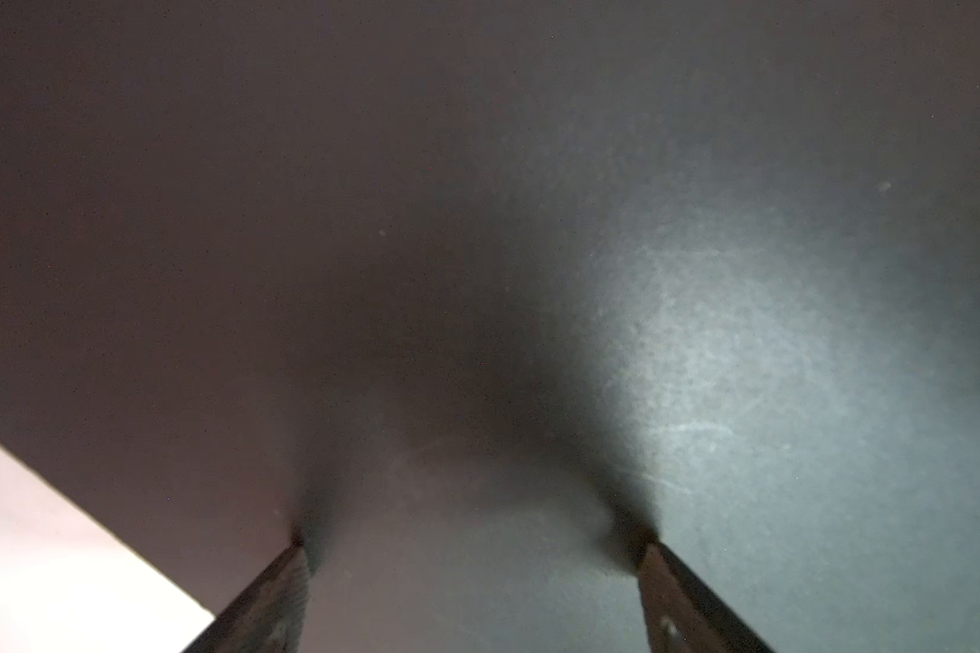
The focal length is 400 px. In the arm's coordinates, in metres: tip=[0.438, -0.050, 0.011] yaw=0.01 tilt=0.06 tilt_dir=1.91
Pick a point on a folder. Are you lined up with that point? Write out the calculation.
Folder: at (449, 246)
Spot straight below the gripper: (462, 565)
Offset right in the picture ≈ -0.001 m
Offset up in the picture ≈ 0.073 m
Picture right, in the arm's axes = (cos(yaw), sin(yaw)) = (cos(0.01), sin(0.01)) = (1.000, 0.010)
Picture up, in the arm's axes = (-sin(yaw), cos(yaw)) = (-0.010, 1.000)
Move = offset right × picture right + offset up × picture up = -0.001 × (1.000, 0.010) + 0.073 × (-0.010, 1.000) = (-0.002, 0.073) m
Target = tip + move = (0.438, -0.050) + (-0.002, 0.073) = (0.436, 0.023) m
Length of the move = √((-0.002)² + 0.073²) = 0.073 m
Lined up (within 0.02 m)? 0.073 ≥ 0.02, so no
